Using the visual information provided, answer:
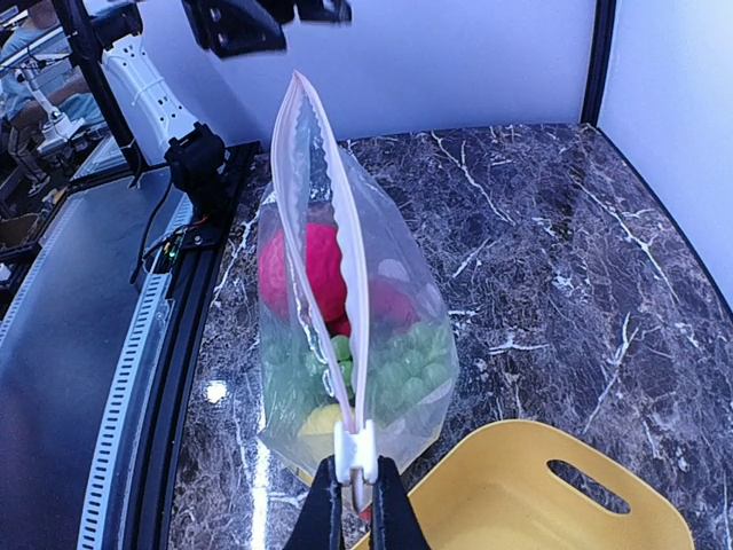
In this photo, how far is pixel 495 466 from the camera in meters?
0.286

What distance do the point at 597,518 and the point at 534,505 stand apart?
6.1 centimetres

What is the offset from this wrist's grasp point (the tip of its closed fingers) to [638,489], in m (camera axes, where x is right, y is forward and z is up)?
(0.192, 0.098, -0.094)

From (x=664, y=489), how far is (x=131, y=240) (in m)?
0.849

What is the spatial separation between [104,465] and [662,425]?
62.6cm

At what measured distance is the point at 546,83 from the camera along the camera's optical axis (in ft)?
2.196

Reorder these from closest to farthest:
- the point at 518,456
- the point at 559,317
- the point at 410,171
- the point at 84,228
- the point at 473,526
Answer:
1. the point at 518,456
2. the point at 473,526
3. the point at 559,317
4. the point at 410,171
5. the point at 84,228

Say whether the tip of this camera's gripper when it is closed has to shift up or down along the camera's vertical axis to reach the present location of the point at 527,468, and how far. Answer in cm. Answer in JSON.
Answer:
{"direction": "down", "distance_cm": 10.3}

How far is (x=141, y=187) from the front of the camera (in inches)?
29.67

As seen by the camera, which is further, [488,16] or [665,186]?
[488,16]

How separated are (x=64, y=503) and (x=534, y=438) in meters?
0.513

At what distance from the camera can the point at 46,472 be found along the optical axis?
1.166ft

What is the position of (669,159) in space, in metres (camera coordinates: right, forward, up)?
(0.521, 0.489, 0.193)

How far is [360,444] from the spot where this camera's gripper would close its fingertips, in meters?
0.014

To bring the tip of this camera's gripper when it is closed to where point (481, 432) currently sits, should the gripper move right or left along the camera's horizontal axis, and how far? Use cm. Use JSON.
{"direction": "right", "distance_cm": 8.4}

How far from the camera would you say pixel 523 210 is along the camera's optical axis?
53.6 cm

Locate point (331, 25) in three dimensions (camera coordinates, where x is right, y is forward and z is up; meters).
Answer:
(-0.043, 0.599, 0.443)

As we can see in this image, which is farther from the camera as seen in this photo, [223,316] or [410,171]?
[410,171]

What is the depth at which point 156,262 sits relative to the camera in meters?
0.577

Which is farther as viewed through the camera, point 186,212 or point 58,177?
point 58,177

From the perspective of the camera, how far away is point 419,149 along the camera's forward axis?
67.2 centimetres

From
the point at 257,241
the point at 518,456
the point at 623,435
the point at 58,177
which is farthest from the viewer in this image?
the point at 58,177

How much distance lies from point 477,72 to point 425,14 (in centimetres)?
15.4

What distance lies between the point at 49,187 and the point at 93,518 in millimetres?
3525

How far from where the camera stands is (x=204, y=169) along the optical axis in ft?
1.784

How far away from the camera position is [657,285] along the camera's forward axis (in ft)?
1.353

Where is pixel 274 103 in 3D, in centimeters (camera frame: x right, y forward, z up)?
(-16.0, 71.0, 33.8)
